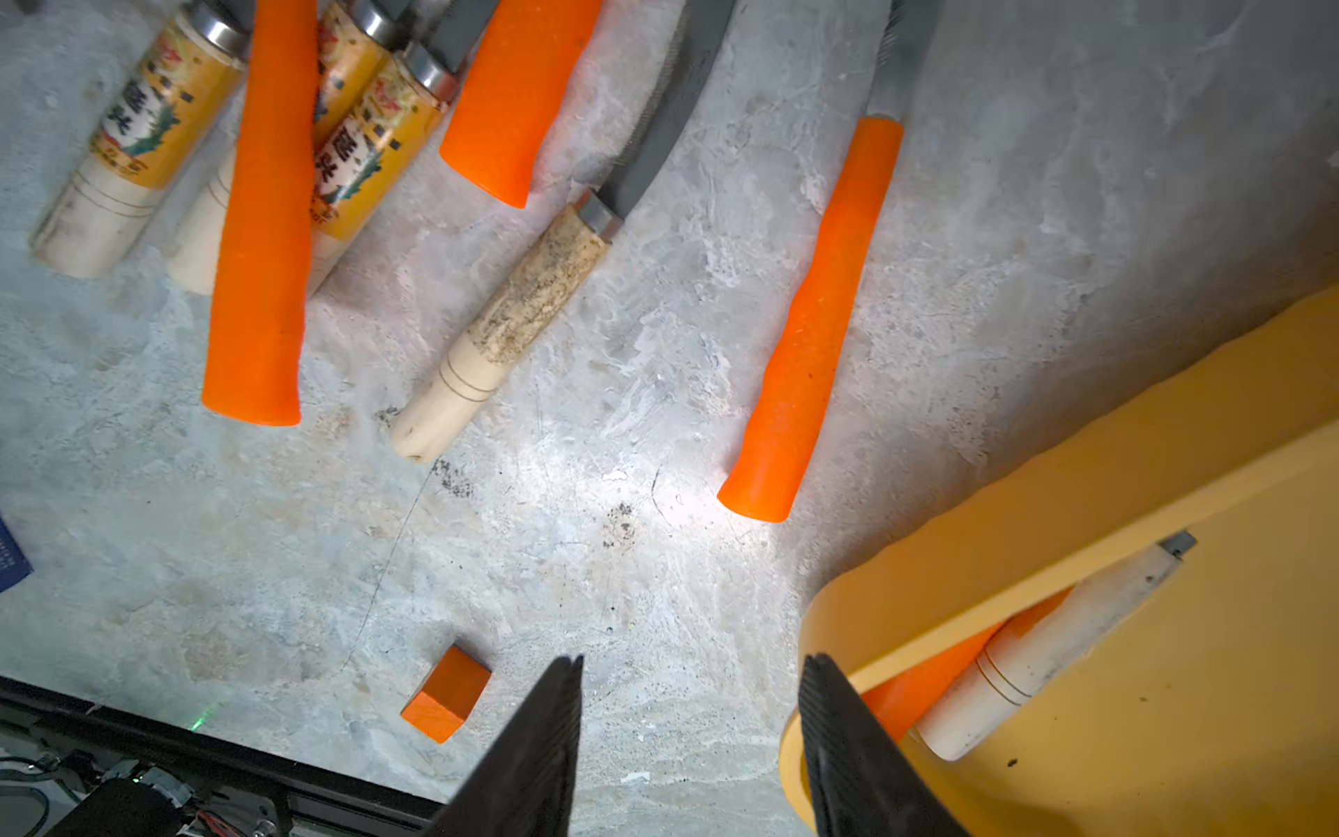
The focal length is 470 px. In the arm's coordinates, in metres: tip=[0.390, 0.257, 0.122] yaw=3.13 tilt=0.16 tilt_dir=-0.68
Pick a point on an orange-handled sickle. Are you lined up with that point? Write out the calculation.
Orange-handled sickle: at (760, 489)
Spot straight below the gripper: (719, 433)
Offset right in the picture ≈ 0.018 m
Offset up in the picture ≈ -0.015 m
Picture right, in the arm's axes = (cos(yaw), sin(yaw)) = (cos(3.13), sin(3.13)) = (-1.000, 0.012)
Picture up, in the arm's axes = (-sin(yaw), cos(yaw)) = (-0.012, -1.000)
Move = offset right · picture right + offset up · picture up = 0.018 · (-1.000, 0.012) + (-0.015) · (-0.012, -1.000) = (-0.018, 0.015) m
Goal = tip + move = (0.390, 0.257) + (-0.018, 0.015) = (0.372, 0.272) m
Distance to move = √((-0.018)² + 0.015²) = 0.023 m
Lined up (within 0.02 m)? 0.023 ≥ 0.02, so no
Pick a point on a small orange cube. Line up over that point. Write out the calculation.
Small orange cube: at (443, 702)
Spot straight below the gripper: (719, 433)
Offset right in the picture ≈ -0.144 m
Offset up in the picture ≈ -0.148 m
Picture right, in the arm's axes = (cos(yaw), sin(yaw)) = (cos(3.13), sin(3.13)) = (-1.000, 0.012)
Picture up, in the arm's axes = (-sin(yaw), cos(yaw)) = (-0.012, -1.000)
Move = offset right · picture right + offset up · picture up = -0.144 · (-1.000, 0.012) + (-0.148) · (-0.012, -1.000) = (0.146, 0.146) m
Goal = tip + move = (0.390, 0.257) + (0.146, 0.146) = (0.536, 0.403) m
Distance to move = √(0.146² + 0.146²) = 0.206 m
Lined up before moving (within 0.02 m)? 0.206 ≥ 0.02, so no
